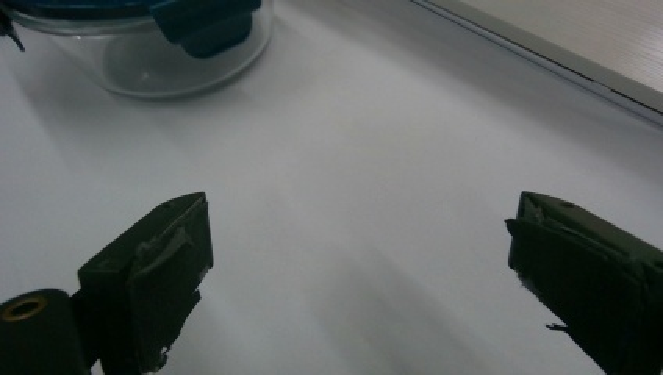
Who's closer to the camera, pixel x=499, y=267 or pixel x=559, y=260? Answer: pixel x=559, y=260
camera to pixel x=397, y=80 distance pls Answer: 8.4 inches
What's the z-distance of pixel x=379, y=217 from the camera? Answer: 6.3 inches
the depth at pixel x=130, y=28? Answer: 6.6 inches
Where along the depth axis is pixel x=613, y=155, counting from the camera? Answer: 6.9 inches
